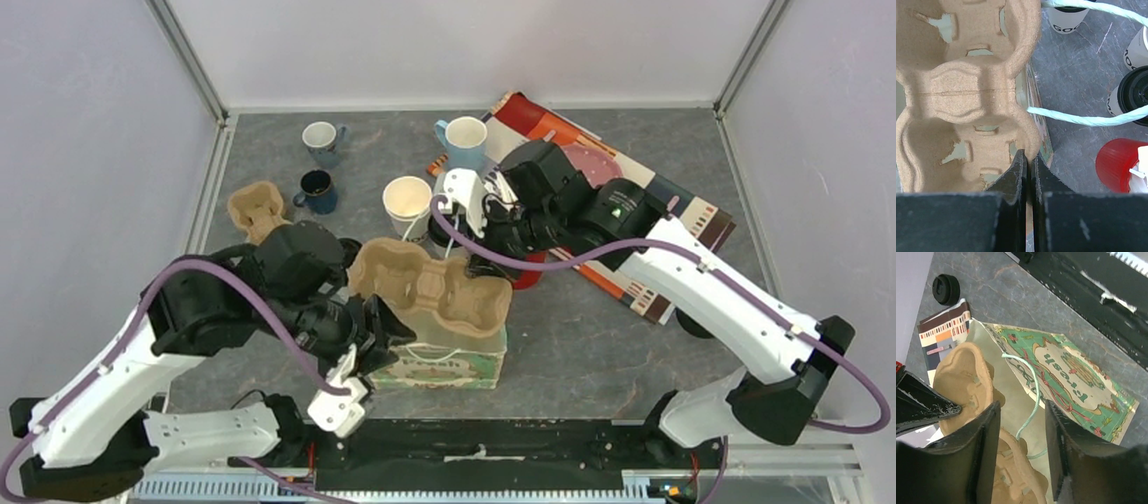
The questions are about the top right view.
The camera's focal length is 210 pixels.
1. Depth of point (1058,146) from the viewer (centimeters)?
Point (1058,146) sits about 41.0 cm away.
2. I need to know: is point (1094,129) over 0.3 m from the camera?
yep
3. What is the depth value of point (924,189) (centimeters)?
15.1 cm.
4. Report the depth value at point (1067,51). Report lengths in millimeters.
Depth: 407 mm.
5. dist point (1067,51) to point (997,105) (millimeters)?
roughly 330 mm
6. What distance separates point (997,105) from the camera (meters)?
That's 0.125 m.
